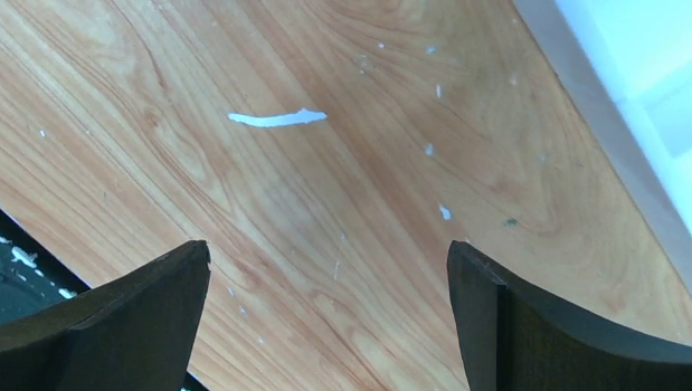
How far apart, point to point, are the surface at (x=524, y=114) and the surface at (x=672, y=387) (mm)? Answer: Around 131 mm.
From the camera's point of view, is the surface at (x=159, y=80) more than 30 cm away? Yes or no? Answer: No.
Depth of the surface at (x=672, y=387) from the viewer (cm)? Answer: Around 5 cm.
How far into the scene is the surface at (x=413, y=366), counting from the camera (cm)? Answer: Around 22 cm.
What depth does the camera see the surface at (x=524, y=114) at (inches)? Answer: Around 7 in.
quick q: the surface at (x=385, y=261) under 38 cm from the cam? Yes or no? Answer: Yes.
